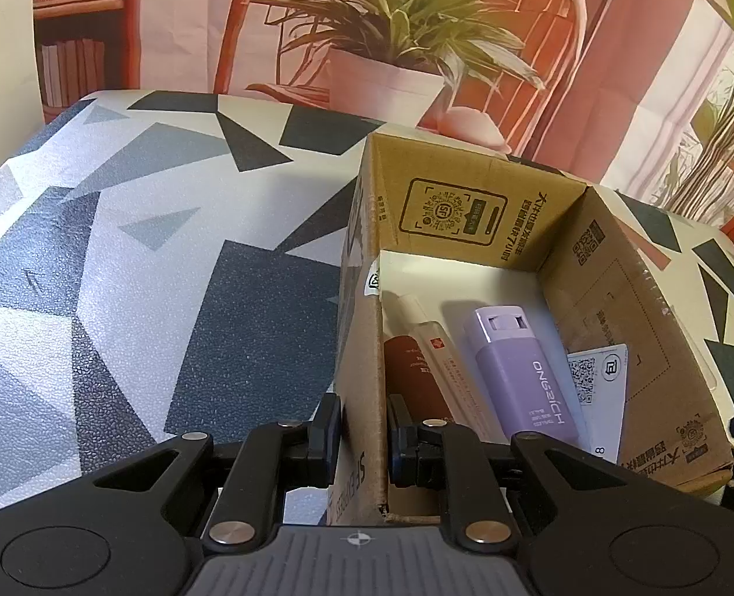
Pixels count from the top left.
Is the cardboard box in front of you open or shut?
The cardboard box is open at the top.
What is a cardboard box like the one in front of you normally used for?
It is normally used for packing, storing or shipping things.
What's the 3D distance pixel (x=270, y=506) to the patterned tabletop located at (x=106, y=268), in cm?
Best guess: 23.7cm.
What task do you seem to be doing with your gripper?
You seem to be gripping the side wall of the cardboard box, perhaps to move it.
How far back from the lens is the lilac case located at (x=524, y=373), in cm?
It's about 22.5cm away.
